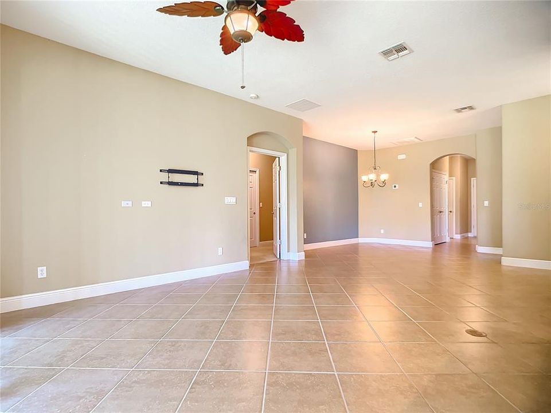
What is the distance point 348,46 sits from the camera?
2.92 meters

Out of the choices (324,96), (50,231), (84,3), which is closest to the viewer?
(84,3)

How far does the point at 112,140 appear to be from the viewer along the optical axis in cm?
324

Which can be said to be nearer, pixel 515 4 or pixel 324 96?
pixel 515 4

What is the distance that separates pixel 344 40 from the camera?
9.24 ft

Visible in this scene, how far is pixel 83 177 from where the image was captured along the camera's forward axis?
305cm

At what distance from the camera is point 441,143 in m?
7.06

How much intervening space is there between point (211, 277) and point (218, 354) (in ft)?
7.36

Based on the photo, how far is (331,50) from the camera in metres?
3.00

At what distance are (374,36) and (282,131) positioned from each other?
100 inches

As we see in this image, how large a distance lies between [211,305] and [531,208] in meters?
5.66

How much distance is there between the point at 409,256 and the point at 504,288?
2444mm

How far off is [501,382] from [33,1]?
188 inches

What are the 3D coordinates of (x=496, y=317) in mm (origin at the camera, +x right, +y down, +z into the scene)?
(2174, 1090, 2422)

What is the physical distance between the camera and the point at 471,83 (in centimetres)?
382

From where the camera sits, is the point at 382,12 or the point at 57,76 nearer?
the point at 382,12

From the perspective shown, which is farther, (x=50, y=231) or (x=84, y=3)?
(x=50, y=231)

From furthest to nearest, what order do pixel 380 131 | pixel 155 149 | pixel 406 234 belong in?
pixel 406 234 > pixel 380 131 > pixel 155 149

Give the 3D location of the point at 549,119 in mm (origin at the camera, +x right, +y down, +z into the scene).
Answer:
(4707, -1502, 4234)

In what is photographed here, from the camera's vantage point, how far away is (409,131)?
6.26 metres

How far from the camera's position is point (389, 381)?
5.02 ft

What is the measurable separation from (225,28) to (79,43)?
6.94ft

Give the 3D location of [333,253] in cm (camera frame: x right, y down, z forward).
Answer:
(143, 117, 609)
